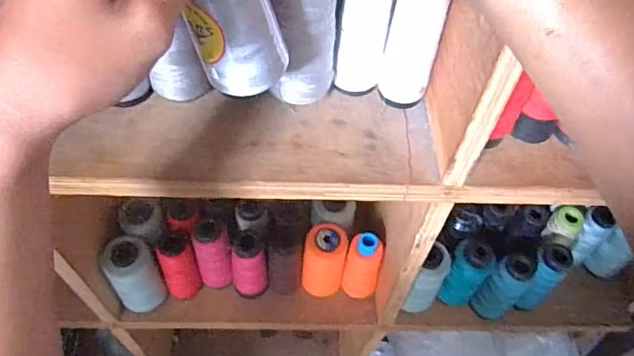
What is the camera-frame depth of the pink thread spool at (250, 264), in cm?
60.0
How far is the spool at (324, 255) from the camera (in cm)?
60.1
